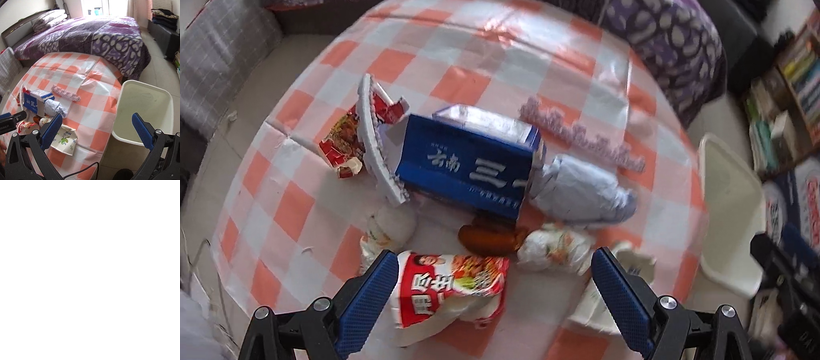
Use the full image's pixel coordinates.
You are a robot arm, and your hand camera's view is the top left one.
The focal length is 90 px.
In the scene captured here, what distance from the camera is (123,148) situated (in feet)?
1.195

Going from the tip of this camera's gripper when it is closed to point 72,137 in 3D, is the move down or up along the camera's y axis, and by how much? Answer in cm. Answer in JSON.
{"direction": "down", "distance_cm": 9.0}

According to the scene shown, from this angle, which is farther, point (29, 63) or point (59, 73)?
point (29, 63)

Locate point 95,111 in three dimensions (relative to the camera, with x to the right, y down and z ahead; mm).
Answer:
(15, 65, 252)

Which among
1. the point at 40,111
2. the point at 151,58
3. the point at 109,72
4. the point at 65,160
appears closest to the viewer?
the point at 65,160

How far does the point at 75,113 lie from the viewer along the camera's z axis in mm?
263

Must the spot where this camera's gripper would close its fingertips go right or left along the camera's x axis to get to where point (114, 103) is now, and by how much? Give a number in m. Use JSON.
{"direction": "right", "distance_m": 0.062}

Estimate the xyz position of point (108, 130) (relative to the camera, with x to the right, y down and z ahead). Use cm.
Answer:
(4.8, 11.0, 21.1)

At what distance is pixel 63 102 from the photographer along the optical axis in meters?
0.293

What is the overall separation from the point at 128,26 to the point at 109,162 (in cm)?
94.9

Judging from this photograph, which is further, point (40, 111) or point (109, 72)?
point (109, 72)

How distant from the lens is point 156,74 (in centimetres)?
61.0

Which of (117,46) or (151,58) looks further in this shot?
(151,58)

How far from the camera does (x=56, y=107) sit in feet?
0.756

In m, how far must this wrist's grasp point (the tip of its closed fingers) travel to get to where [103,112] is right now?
0.116

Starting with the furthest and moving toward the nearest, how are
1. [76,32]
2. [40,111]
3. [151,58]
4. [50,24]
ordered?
[50,24] > [151,58] > [76,32] > [40,111]

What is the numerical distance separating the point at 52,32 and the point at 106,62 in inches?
30.72

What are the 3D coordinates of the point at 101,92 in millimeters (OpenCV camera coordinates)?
(39, 8, 290)

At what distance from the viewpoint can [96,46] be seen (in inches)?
17.02

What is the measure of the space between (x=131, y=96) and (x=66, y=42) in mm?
512

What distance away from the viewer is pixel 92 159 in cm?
17.3

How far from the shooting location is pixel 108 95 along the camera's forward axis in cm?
27.3

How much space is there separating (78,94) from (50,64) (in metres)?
0.290

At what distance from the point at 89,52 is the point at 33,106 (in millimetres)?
402

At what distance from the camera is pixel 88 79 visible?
0.338 meters

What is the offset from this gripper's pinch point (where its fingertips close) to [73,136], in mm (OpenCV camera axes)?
(-59, 88, 76)

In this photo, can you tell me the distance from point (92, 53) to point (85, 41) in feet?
0.299
